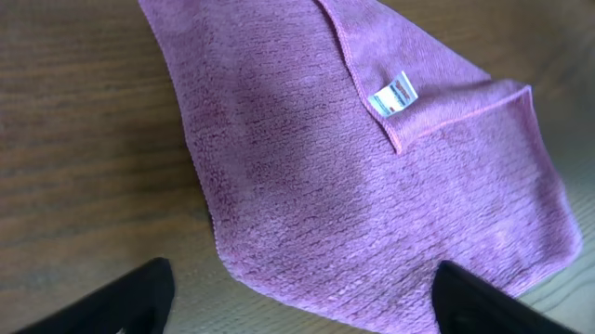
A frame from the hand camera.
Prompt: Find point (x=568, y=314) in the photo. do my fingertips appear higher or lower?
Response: The fingertips are higher in the photo.

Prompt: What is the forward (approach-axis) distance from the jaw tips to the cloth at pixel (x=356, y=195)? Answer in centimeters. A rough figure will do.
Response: 10cm from the fingertips.

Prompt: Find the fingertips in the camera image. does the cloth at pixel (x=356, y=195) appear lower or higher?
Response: The cloth at pixel (x=356, y=195) is higher in the camera image.

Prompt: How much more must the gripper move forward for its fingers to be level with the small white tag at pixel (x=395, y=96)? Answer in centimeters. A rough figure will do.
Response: Still 16cm.

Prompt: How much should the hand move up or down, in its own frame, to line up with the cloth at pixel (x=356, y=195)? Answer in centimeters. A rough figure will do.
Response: Go 3cm down.

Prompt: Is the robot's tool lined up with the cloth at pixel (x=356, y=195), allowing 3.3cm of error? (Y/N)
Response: N

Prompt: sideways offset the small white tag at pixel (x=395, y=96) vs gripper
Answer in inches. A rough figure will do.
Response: Around 3in right.

